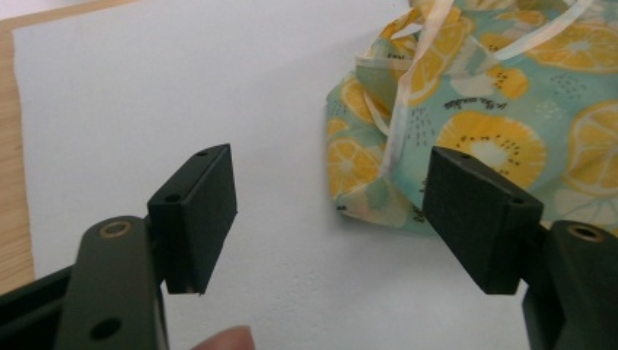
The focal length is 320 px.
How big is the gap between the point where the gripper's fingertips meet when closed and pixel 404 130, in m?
0.05

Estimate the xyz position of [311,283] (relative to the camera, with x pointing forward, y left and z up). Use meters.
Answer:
(0.176, -0.001, -0.060)

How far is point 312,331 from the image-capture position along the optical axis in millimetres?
163

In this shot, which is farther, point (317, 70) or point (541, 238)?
point (317, 70)

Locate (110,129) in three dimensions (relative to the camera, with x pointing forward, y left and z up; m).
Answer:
(0.236, 0.149, 0.035)

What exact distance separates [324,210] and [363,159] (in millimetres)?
41

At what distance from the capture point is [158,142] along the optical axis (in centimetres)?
23.0

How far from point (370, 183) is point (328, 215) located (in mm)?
39

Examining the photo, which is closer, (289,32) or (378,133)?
(378,133)

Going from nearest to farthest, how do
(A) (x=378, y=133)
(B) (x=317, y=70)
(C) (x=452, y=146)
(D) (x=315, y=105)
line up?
(C) (x=452, y=146), (A) (x=378, y=133), (D) (x=315, y=105), (B) (x=317, y=70)

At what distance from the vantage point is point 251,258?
18.3 cm

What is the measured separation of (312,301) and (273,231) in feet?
0.15

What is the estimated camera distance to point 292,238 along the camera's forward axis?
19.1 centimetres

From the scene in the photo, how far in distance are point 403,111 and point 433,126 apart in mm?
17

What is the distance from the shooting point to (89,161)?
0.22m

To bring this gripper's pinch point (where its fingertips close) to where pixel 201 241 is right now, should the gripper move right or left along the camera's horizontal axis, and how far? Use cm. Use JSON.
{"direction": "left", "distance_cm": 3.2}

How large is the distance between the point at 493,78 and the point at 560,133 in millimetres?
44

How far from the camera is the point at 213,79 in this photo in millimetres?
268

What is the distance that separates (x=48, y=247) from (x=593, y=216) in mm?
298

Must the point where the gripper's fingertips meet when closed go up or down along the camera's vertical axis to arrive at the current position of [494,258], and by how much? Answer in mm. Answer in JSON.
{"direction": "down", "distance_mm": 25}

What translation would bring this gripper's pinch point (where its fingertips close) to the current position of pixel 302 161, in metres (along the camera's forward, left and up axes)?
(0.116, 0.009, 0.005)

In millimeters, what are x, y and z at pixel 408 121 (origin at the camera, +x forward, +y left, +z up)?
(143, -45, 24)

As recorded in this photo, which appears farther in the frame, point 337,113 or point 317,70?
point 317,70

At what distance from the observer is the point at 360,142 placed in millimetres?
207

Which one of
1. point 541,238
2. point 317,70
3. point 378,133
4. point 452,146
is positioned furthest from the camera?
point 317,70

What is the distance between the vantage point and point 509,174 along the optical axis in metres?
0.14

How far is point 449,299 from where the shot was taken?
0.570 feet
